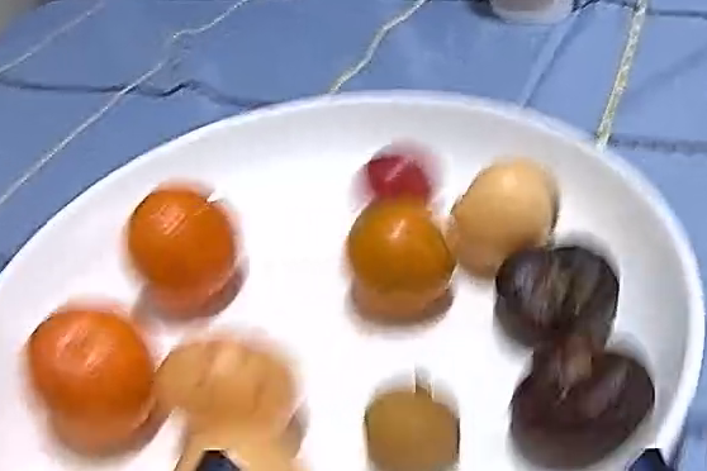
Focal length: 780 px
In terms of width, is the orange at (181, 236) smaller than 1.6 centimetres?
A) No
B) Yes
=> A) No
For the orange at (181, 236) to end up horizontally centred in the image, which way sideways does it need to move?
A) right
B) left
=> A) right
